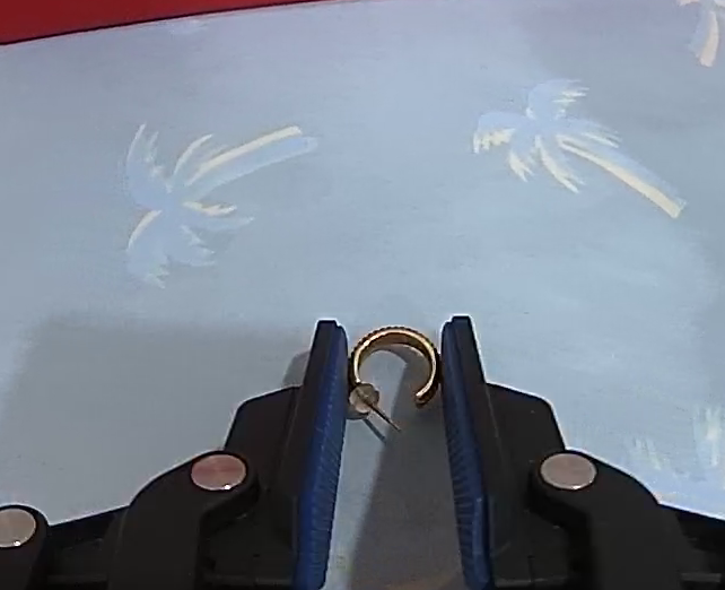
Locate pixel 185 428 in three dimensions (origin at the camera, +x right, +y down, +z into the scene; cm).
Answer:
(-3.3, 2.6, 12.7)

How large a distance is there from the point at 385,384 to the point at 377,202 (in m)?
0.043

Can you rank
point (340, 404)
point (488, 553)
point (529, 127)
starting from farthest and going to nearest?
1. point (529, 127)
2. point (340, 404)
3. point (488, 553)

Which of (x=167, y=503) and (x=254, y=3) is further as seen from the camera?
(x=254, y=3)

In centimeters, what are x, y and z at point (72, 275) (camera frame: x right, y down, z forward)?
(-6.3, -0.2, 14.1)

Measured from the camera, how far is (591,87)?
177 millimetres

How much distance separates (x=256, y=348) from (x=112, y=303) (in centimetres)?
3.2

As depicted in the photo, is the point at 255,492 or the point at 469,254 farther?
the point at 469,254

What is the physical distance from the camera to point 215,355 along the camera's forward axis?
0.443ft

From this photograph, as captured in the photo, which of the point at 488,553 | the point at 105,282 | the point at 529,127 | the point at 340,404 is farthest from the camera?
the point at 529,127

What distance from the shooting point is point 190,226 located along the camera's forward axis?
0.491 feet

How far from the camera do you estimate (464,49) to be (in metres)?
0.182

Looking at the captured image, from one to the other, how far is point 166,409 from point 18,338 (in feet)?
0.120

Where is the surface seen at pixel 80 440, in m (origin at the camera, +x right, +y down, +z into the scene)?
(-0.054, 0.030, 0.124)

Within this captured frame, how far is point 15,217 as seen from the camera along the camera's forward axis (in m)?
0.147

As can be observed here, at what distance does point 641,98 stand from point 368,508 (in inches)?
5.17

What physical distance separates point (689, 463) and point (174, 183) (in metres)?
0.127

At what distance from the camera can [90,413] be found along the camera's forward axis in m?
0.127

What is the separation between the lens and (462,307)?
14.3 cm

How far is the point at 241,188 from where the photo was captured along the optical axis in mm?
155

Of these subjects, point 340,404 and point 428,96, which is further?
point 428,96

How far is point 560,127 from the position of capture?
0.554ft

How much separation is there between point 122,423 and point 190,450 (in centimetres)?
1.4
